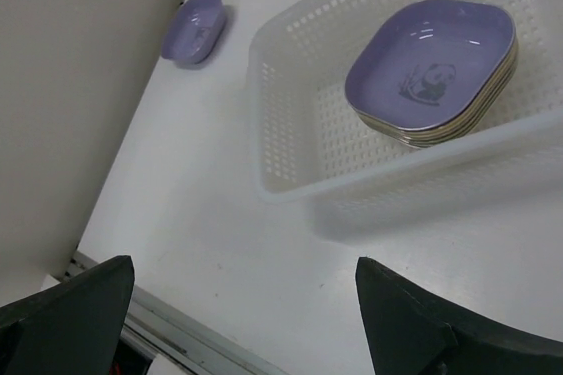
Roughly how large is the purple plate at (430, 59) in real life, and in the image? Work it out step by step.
Real size ~ 13.6 cm
Edges: (384, 121), (472, 3)
Apparent size = sqrt((472 - 384)**2 + (121 - 3)**2) = 147 px
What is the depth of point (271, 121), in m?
0.479
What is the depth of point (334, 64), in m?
0.527
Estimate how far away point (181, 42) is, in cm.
80.3
